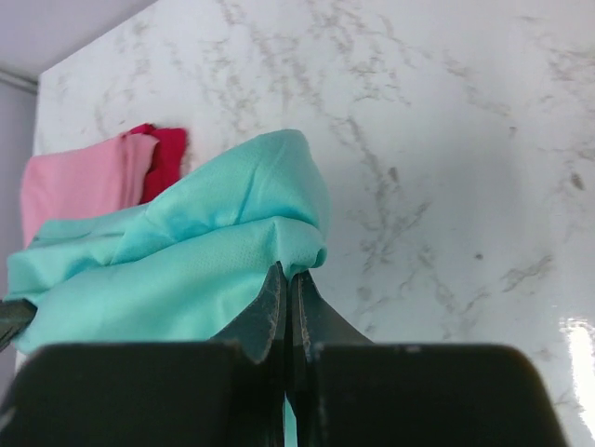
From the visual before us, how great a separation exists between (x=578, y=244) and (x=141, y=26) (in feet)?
2.000

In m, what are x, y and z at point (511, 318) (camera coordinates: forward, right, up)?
(0.257, 0.154, -0.067)

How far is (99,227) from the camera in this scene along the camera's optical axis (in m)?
0.214

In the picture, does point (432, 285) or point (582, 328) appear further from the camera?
point (432, 285)

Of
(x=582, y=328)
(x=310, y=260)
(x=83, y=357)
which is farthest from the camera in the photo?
(x=582, y=328)

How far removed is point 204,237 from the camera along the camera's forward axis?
16.5cm

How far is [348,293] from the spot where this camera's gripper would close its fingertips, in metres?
0.188

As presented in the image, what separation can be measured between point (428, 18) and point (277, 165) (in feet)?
0.845

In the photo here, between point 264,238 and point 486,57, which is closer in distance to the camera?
point 264,238

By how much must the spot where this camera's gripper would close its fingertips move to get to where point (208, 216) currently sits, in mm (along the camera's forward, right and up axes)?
(15, -37, 24)

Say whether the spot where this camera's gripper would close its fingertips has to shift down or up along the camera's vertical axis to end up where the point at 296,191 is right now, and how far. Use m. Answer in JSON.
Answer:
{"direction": "up", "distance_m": 0.034}

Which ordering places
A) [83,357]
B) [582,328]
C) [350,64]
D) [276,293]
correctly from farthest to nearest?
1. [350,64]
2. [582,328]
3. [276,293]
4. [83,357]

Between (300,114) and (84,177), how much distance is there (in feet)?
0.878

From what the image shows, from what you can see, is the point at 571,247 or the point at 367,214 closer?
the point at 571,247

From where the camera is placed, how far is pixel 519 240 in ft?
0.854

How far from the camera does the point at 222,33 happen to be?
0.449 metres

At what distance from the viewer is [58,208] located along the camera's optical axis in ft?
1.484

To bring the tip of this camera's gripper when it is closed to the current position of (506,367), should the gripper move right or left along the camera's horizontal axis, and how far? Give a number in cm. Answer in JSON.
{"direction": "right", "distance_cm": 2.1}

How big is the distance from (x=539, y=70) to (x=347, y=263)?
210 millimetres

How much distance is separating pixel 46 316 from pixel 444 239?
11.13 inches

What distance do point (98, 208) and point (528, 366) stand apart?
1.445 feet

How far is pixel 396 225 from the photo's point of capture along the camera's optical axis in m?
0.309

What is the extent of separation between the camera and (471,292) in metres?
0.273

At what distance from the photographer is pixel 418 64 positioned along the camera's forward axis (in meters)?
0.313

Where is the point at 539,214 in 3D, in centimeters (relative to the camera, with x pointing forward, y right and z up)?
(25.5, 17.3, 0.7)

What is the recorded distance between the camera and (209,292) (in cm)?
16.8

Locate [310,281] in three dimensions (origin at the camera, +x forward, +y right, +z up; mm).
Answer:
(125, 5, -20)
